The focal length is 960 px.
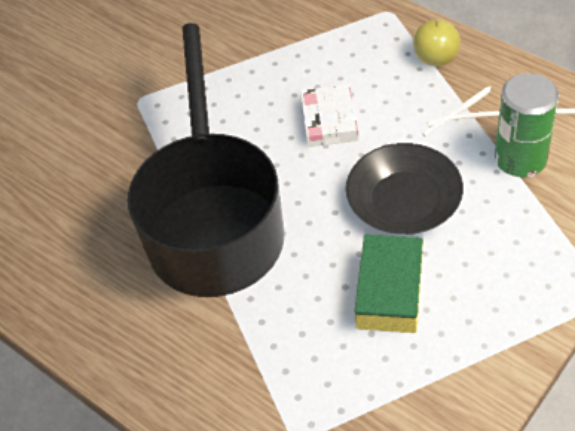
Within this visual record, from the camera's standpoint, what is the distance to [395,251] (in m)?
1.074

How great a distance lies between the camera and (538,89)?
1.090m

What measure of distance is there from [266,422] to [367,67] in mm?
535

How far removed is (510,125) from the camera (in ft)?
3.622

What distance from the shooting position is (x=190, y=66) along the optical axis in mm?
1180

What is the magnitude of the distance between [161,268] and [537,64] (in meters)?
0.583

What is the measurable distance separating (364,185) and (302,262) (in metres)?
0.130

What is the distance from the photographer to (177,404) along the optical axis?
3.379 feet

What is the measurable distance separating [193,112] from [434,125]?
0.311 m

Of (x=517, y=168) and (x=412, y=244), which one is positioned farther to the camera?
(x=517, y=168)

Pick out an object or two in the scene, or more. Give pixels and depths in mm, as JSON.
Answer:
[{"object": "pot", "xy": [207, 202], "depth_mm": 1188}, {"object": "box", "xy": [329, 116], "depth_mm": 1231}, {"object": "can", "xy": [525, 124], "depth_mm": 1089}]

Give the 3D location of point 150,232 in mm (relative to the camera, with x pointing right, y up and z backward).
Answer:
(-164, -20, -1165)

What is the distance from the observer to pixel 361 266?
41.98 inches

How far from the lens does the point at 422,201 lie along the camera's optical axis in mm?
1157

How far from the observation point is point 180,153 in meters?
1.146

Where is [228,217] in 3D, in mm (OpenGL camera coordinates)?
(-72, -3, -1170)
